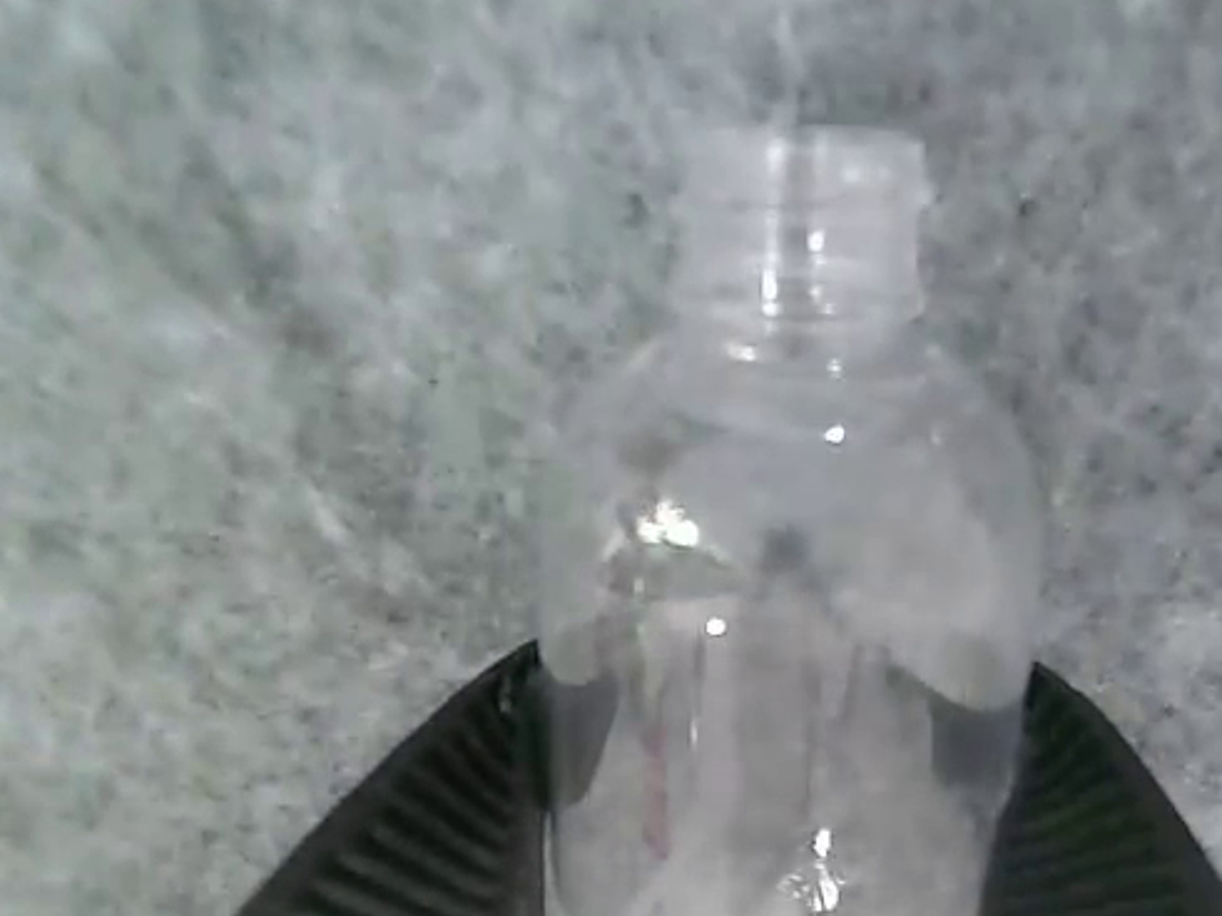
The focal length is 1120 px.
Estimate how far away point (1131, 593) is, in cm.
13.2
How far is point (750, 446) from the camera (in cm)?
11.1
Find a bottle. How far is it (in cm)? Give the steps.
Position in the image: (792, 521)
Opposite edges: (541, 603), (1034, 603)
Span in pixels = 1034 − 541 = 493 px
Real span ≈ 5.4 cm
Depth = focal length × real span / span in pixels = 1120 × 5.4 / 493 = 12.3 cm
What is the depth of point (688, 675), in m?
0.114
